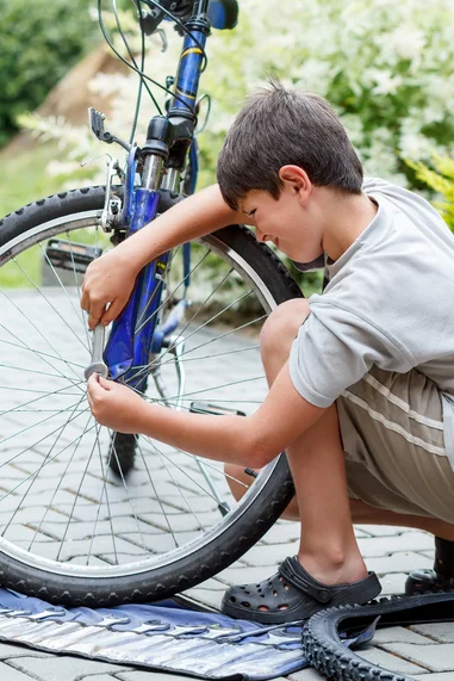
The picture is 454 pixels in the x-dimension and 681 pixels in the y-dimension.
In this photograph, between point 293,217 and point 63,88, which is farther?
point 63,88

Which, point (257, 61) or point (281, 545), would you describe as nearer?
point (281, 545)

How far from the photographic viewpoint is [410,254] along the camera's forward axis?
214 centimetres

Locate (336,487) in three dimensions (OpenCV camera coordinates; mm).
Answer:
(222, 297, 2333)

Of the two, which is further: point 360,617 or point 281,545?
point 281,545

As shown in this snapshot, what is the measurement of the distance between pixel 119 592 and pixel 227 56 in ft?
12.6

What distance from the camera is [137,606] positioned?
242 cm

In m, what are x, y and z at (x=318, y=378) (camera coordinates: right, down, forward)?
(0.16, 0.07, 2.07)

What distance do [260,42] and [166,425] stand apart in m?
3.91

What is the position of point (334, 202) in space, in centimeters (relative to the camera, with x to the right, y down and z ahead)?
(21, -27, 221)

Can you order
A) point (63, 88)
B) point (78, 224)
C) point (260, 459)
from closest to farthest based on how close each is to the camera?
point (260, 459)
point (78, 224)
point (63, 88)

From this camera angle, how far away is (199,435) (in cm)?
218

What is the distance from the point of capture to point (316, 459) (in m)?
2.31

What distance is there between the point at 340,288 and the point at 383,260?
0.10 metres

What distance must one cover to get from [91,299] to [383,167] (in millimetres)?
3394

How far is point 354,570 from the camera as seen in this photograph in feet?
7.83

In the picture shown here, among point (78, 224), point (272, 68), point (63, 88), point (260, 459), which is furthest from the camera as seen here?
point (63, 88)

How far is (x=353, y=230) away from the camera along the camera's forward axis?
2208 mm

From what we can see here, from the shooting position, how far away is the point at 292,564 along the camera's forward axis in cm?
239

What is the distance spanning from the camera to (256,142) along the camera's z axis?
2.19m

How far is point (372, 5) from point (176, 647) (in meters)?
4.15

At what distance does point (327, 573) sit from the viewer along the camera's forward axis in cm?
237

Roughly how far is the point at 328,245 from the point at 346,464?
0.49 metres
